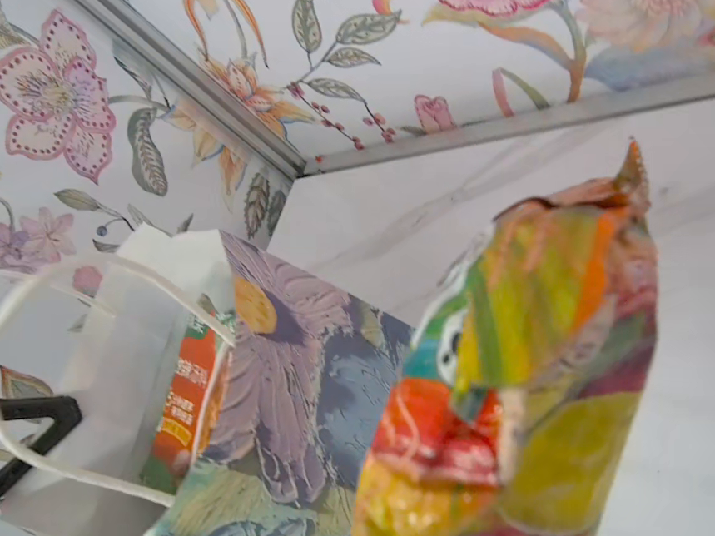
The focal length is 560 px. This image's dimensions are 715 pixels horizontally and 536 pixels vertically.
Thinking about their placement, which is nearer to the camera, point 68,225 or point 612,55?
point 612,55

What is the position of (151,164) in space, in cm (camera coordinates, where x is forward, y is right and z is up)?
(73.0, -27.1, 12.7)

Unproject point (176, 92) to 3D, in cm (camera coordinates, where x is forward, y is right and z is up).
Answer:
(75.1, -24.4, 22.0)

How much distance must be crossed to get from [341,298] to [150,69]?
0.541 meters

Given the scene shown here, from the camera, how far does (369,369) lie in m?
0.316

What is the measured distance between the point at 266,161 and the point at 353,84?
226 mm

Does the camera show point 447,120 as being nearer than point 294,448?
No

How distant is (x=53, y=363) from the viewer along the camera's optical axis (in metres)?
0.650

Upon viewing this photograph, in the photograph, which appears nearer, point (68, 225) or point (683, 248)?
point (683, 248)

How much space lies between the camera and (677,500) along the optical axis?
1.097 feet

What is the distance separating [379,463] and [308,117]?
0.718m

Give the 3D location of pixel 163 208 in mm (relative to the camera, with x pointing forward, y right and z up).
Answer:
(742, -259, 74)

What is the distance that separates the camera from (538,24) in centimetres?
50.8

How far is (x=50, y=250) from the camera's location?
0.646m

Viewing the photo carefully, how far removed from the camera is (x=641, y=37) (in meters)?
0.479

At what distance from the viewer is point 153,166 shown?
73.2 centimetres

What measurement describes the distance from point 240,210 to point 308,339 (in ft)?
1.893

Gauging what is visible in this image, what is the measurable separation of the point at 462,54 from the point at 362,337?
1.176 ft

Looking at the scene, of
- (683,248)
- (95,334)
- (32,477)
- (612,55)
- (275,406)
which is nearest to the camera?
(275,406)

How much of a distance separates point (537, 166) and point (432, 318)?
48.3cm

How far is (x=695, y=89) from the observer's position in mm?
465

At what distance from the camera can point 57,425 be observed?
33.3cm

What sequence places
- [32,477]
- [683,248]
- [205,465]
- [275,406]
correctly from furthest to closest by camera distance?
[683,248] > [32,477] > [275,406] > [205,465]
